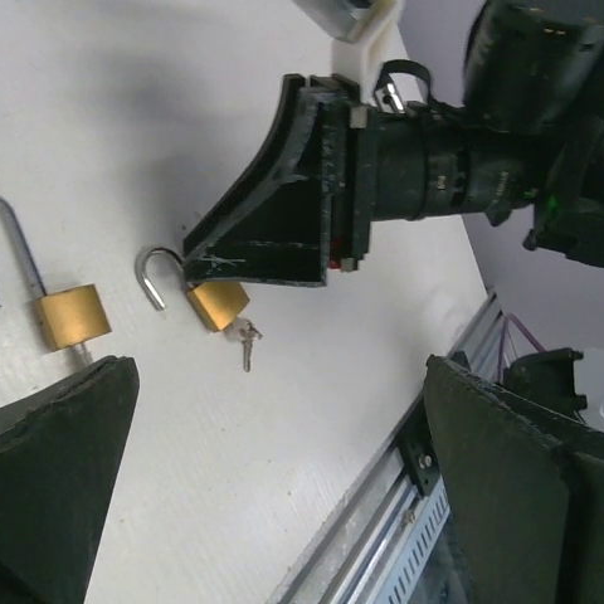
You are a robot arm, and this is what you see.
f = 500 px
the brass padlock at (217, 301) along-axis distance ahead of gripper (millimeters): 114
required lateral move for the brass padlock at (217, 301): left
